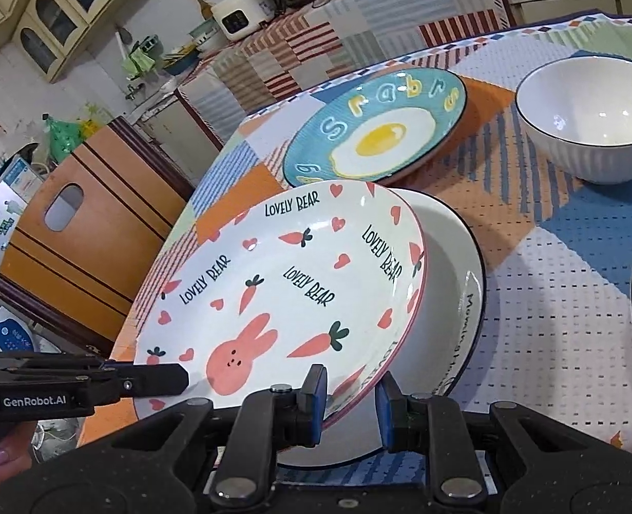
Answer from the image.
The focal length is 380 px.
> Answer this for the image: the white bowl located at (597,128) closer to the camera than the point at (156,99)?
yes
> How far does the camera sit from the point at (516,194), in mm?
244 millimeters
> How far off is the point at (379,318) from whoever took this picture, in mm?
172 millimeters
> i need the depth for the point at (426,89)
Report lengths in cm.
36.5 centimeters
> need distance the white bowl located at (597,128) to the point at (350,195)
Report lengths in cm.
18.9 centimeters
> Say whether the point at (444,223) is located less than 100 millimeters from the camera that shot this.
no
